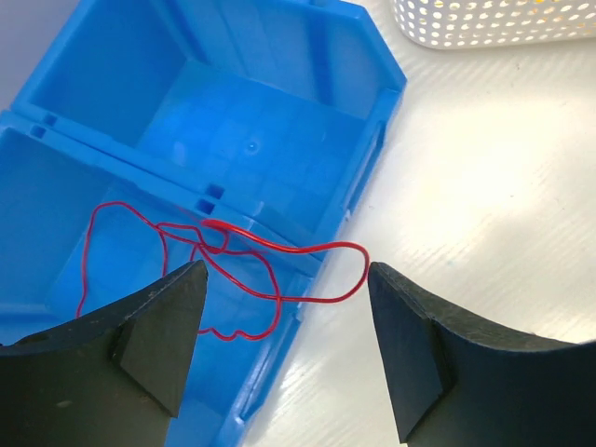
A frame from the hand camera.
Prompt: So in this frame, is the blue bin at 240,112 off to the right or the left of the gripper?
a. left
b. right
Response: a

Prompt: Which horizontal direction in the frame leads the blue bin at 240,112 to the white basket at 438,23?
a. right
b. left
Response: a

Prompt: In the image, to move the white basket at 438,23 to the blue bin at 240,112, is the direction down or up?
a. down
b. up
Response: a

